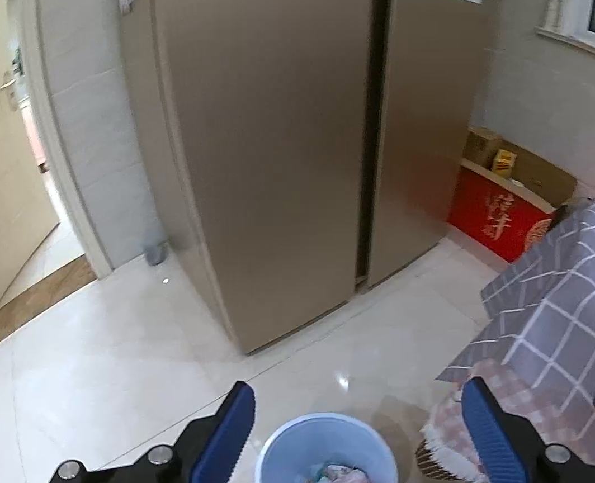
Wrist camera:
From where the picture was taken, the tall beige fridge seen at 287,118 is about 25.5 inches away.
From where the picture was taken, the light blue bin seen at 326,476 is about 25.7 inches away.
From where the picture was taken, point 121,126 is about 43.1 inches away.
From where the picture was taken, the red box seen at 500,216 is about 46.0 inches away.
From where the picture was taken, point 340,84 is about 26.1 inches away.
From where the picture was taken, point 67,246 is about 60.7 inches away.
